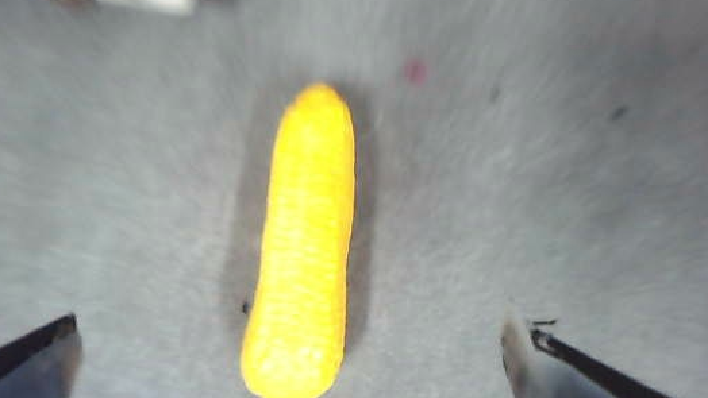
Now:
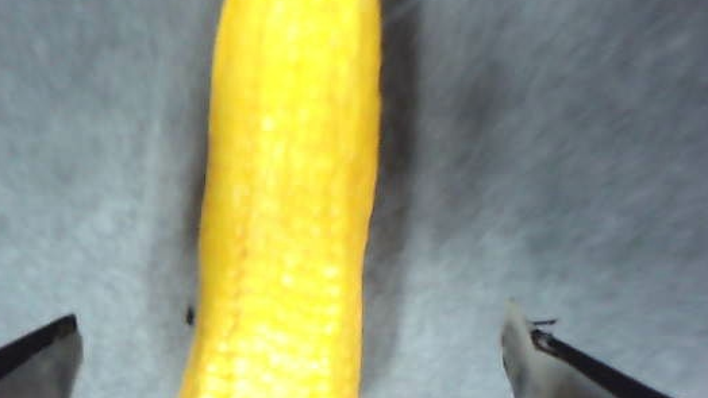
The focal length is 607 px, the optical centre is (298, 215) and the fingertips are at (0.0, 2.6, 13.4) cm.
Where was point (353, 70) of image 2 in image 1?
[341, 161]
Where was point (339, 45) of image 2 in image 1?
[334, 148]
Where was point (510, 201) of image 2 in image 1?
[425, 236]
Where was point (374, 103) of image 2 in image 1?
[352, 179]
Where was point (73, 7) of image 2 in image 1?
[191, 132]
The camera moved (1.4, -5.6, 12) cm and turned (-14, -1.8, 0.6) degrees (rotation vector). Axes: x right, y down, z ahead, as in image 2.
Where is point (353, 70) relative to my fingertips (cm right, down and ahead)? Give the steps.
In image 1: (341, 161)
Lens distortion: small
Corrected for the turn = (341, 161) rotated by (14, 1.8, -0.6) degrees = (362, 4)
Parallax in y = 4 - 70 = -66 px
Pixels from centre = 4 - 215 = -211 px
Depth = (focal length * move down - pixels from centre * move ahead) / parallax = (607 * (-5.6) - (-211) * 12) / (-66) = (-3399.2 - (-2532)) / (-66) = -867.2 / (-66) = 13.1 cm
Right of the camera = (x - centre x) * depth / focal length = (353 - 298) * 13.1 / 607 = 1.2 cm
Down from the camera = (y - centre y) * depth / focal length = (70 - 215) * 13.1 / 607 = -3.1 cm
Offset = (right, down, depth) - fingertips = (1.2, -3.1, 13.1) - (0.0, 2.6, 13.4) = (1.2, -5.7, -0.3) cm
Between the fingers? no
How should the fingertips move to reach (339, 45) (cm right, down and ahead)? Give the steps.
In image 1: (334, 148)
Lens distortion: small
Corrected for the turn = (334, 148) rotated by (14, 1.8, -0.6) degrees = (354, -10)
Parallax in y = -10 - 45 = -55 px
Pixels from centre = -10 - 215 = -225 px
Depth = (focal length * move down - pixels from centre * move ahead) / parallax = (607 * (-5.6) - (-225) * 12) / (-55) = (-3399.2 - (-2700)) / (-55) = -699.2 / (-55) = 12.7 cm
Right of the camera = (x - centre x) * depth / focal length = (339 - 298) * 12.7 / 607 = 0.9 cm
Down from the camera = (y - centre y) * depth / focal length = (45 - 215) * 12.7 / 607 = -3.6 cm
Offset = (right, down, depth) - fingertips = (0.9, -3.6, 12.7) - (0.0, 2.6, 13.4) = (0.9, -6.2, -0.7) cm
Between the fingers? no
